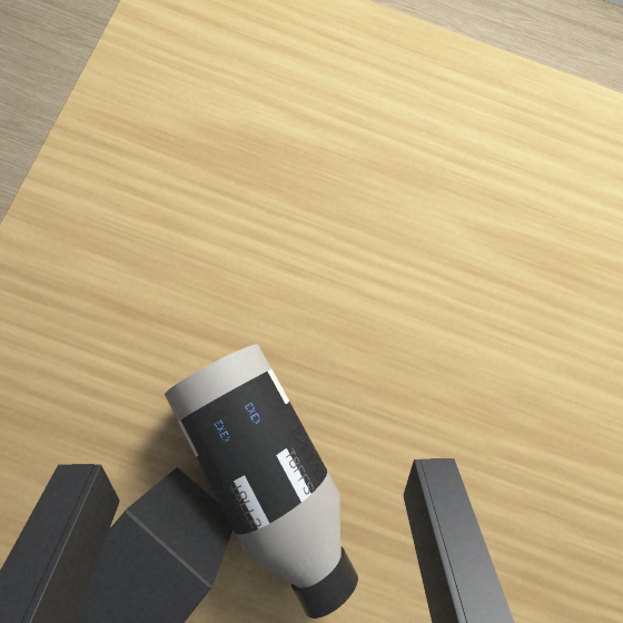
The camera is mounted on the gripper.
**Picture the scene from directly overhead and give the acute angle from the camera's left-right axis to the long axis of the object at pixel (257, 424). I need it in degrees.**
60°.

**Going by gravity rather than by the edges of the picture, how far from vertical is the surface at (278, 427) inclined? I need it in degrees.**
50°.

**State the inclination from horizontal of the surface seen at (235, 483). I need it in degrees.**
24°.

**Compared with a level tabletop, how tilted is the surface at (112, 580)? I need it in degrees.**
0°.

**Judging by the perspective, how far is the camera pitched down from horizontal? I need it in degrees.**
80°.

